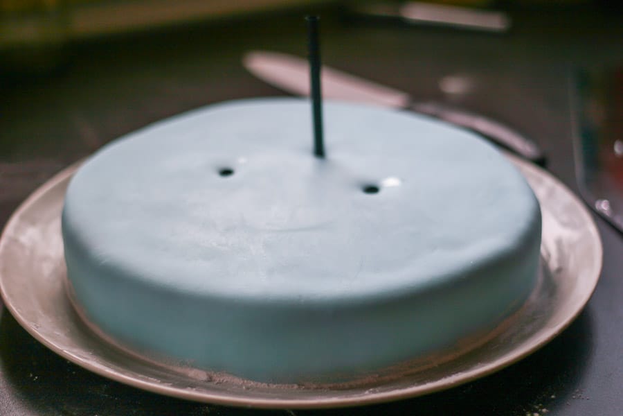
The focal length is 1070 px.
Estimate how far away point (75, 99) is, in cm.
89.6
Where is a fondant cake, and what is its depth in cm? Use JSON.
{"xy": [298, 240], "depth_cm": 51.2}
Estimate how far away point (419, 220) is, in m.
0.53
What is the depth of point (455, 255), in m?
0.51
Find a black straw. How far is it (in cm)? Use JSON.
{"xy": [315, 84], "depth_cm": 57.3}
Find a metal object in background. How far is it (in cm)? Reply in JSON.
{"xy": [380, 95], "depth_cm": 81.5}
